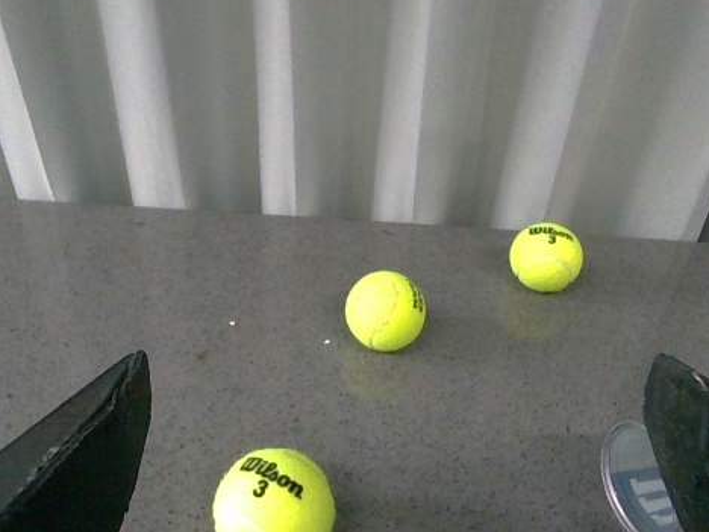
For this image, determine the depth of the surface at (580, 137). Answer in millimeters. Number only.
663

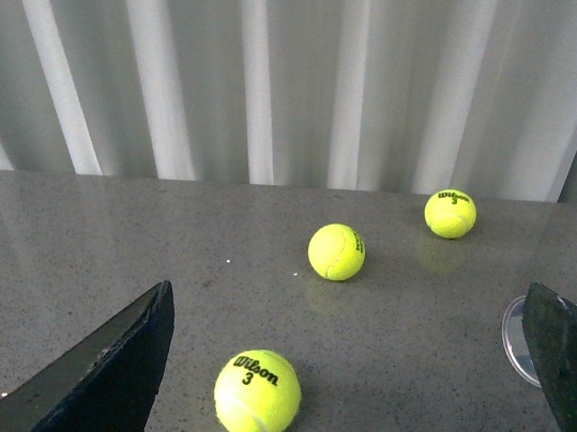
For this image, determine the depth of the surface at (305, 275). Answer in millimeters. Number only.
525

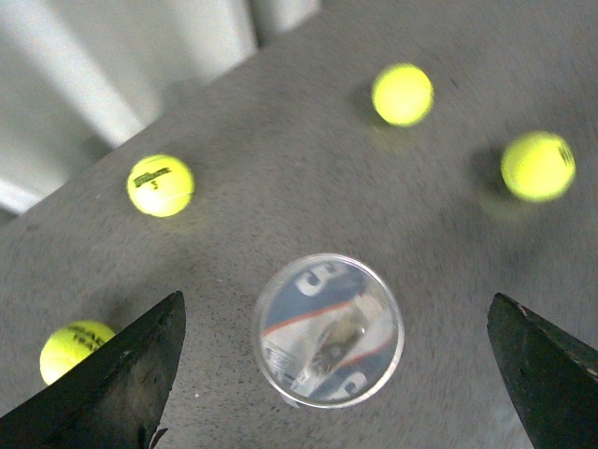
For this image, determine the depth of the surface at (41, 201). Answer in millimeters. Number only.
461

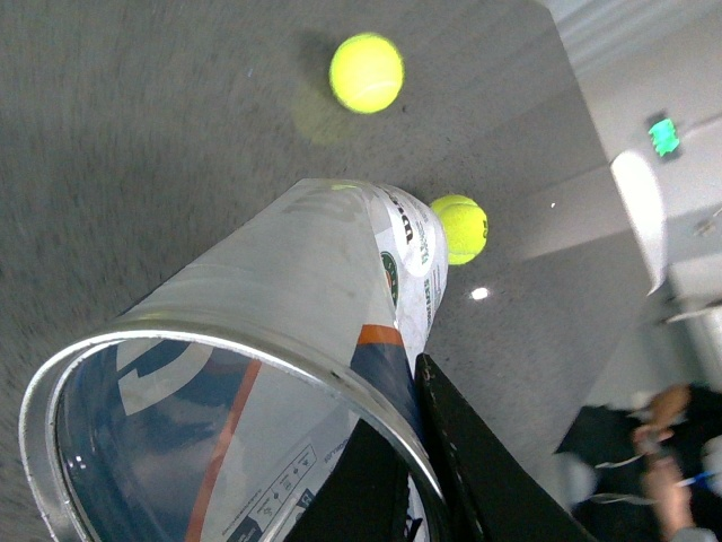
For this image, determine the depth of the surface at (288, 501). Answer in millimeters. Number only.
120

